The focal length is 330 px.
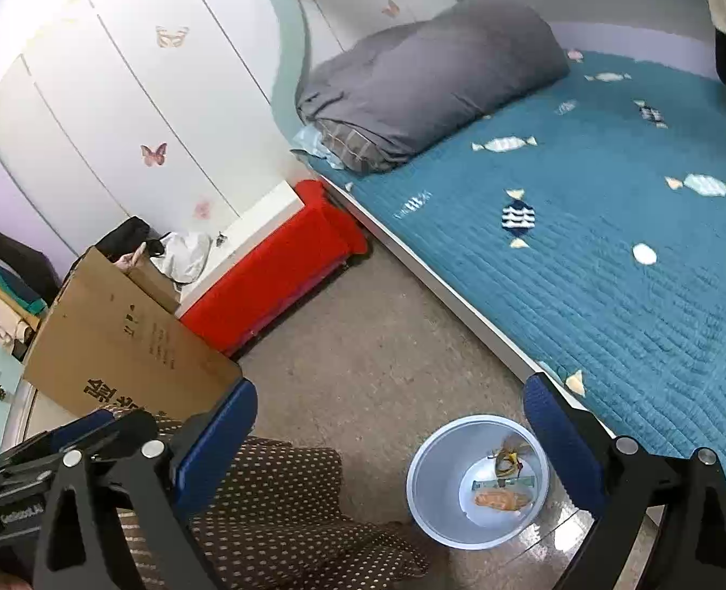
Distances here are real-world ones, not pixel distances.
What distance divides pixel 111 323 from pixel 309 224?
0.793 m

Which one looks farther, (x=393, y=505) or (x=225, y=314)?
(x=225, y=314)

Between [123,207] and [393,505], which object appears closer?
[393,505]

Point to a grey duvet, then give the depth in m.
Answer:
[432,76], 0.763 m

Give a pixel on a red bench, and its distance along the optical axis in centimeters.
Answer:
[280,275], 128.8 centimeters

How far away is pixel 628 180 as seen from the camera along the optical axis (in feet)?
1.522

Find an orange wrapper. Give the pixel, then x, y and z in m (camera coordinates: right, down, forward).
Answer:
(498, 501), at (0.298, 0.477, 0.605)

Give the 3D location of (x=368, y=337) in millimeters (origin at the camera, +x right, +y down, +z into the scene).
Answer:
(19, 147, 1164)

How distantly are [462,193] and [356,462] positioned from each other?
2.568 feet

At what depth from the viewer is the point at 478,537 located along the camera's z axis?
488 mm

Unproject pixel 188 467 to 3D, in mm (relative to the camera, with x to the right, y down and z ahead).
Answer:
(-45, 43, 67)

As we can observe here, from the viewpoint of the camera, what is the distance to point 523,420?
72.2cm

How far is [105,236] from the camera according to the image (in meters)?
1.106

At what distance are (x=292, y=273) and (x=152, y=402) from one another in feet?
2.421

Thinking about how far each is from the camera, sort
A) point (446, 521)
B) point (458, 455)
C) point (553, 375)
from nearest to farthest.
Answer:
point (553, 375), point (446, 521), point (458, 455)

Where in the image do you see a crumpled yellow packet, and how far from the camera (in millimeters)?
(509, 456), 656 millimeters

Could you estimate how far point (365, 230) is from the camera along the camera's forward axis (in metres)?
1.471

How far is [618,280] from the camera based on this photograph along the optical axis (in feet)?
1.244

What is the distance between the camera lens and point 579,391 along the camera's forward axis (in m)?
0.339

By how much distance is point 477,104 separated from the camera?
822 millimetres

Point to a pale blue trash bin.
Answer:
(432, 507)

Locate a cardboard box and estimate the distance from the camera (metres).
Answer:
(118,351), 0.793 metres

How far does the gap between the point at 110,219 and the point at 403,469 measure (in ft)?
5.088
